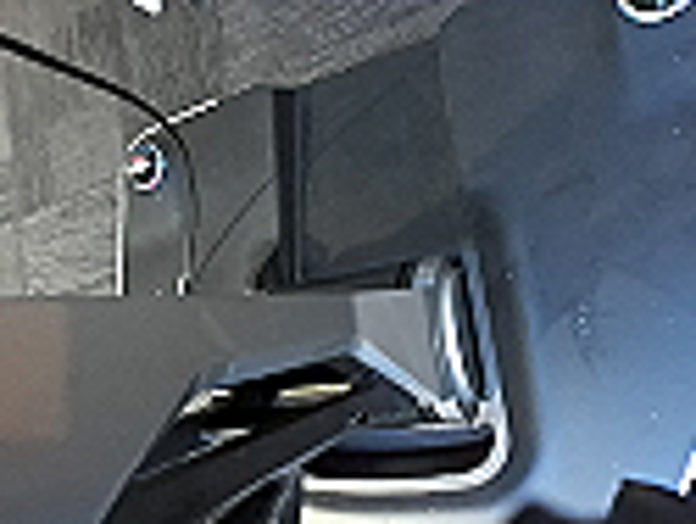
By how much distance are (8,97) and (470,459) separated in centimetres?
122.3

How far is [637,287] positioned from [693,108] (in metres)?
0.14

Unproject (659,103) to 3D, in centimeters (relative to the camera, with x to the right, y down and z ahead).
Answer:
(24.0, -12.2, 35.9)

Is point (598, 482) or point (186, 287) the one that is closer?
point (598, 482)

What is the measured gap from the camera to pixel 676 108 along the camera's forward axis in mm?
353

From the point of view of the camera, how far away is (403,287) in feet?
1.13

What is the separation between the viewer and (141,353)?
13.4 cm

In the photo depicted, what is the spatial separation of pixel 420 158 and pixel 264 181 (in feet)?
0.54

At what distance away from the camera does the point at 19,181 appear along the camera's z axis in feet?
3.57

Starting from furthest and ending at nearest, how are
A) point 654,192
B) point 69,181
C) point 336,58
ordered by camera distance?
point 69,181 → point 336,58 → point 654,192

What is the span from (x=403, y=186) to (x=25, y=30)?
1098mm

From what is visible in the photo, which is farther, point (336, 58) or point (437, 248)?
point (336, 58)

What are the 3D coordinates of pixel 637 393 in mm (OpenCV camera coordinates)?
(207, 94, 334)

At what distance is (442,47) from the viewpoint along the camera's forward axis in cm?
45.4

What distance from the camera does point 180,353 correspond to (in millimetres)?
146

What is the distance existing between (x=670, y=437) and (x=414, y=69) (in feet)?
1.33

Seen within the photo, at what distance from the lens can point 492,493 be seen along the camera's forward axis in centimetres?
36.4

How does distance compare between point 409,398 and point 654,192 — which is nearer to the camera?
point 409,398

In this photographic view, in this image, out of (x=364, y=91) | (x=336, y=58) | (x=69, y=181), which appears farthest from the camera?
(x=69, y=181)

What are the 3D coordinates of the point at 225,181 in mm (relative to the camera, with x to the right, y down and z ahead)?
(-134, -89, 544)

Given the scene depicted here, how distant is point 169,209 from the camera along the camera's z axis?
0.57 m

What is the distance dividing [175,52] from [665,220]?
2.911ft

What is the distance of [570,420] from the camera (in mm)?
350
